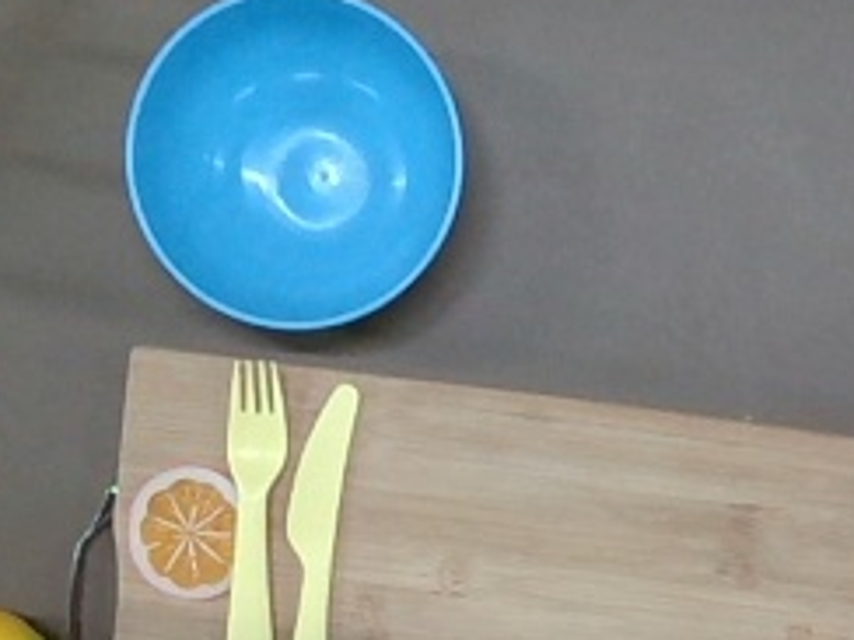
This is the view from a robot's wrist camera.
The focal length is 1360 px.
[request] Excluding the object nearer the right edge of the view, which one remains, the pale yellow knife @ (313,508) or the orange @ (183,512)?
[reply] The orange.
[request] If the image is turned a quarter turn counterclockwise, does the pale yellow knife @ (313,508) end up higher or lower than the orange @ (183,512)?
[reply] Higher.
